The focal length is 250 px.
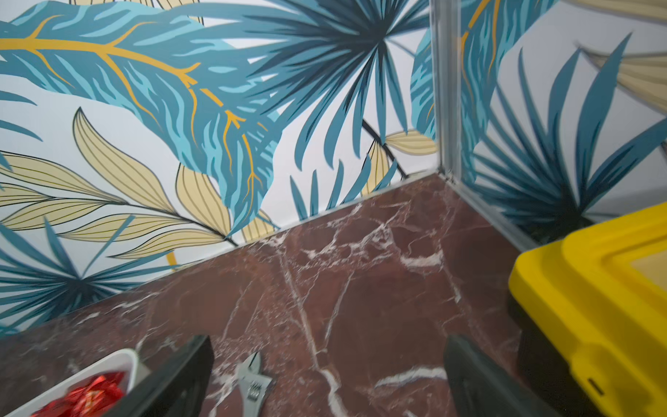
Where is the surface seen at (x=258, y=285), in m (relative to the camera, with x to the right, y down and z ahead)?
(-0.142, 0.134, 0.457)

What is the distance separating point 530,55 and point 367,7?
252 millimetres

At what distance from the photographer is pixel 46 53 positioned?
1.166ft

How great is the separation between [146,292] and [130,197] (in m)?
0.202

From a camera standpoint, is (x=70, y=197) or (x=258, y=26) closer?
(x=258, y=26)

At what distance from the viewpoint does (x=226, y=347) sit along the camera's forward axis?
384 millimetres

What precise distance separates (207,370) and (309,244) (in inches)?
16.11

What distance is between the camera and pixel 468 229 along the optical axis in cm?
41.5

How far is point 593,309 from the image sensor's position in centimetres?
14.8

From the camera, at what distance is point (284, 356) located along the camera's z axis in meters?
0.347

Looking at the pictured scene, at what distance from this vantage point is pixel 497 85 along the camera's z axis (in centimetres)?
38.4

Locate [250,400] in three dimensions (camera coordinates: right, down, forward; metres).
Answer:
(-0.105, 0.226, 0.309)

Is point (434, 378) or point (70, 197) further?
point (70, 197)

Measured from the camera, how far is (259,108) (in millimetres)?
456

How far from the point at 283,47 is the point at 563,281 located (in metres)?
0.457

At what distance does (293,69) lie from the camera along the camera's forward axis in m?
0.436

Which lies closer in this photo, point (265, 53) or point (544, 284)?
point (544, 284)
